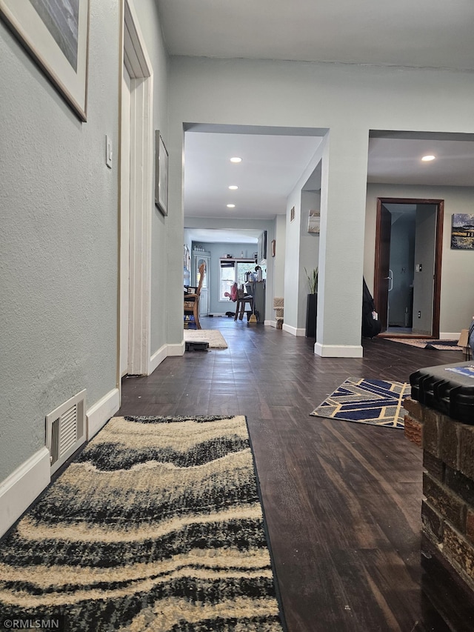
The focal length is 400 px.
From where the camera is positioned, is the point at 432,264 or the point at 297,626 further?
the point at 432,264

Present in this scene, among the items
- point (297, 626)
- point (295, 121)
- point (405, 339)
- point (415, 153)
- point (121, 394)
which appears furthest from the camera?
point (405, 339)

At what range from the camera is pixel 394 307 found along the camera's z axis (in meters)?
9.20

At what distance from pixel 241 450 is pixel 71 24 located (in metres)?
1.43

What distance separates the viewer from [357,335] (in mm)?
3830

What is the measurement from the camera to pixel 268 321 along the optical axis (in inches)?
344

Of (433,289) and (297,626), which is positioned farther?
(433,289)

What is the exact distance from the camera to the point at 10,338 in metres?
0.91

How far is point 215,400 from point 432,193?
5.77 meters

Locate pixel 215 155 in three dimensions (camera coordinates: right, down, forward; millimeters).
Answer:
(-286, -2095, 5293)

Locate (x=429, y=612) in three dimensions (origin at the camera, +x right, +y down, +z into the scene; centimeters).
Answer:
(32, 49, 66)

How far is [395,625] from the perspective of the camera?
25.0 inches

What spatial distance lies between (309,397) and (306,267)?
3.96 metres

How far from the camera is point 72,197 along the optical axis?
4.19 ft

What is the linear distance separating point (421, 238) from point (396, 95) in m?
4.02

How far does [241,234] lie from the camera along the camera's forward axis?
475 inches

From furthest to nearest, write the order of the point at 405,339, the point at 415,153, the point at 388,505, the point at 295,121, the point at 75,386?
the point at 405,339 > the point at 415,153 > the point at 295,121 > the point at 75,386 > the point at 388,505

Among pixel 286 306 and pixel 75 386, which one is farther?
pixel 286 306

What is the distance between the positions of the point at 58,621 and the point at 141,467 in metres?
0.59

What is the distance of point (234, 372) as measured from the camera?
2.87 meters

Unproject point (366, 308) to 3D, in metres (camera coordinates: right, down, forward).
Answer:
(1.73, -0.10, 5.37)

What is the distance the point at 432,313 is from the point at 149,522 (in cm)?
637

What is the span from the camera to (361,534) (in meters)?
0.89
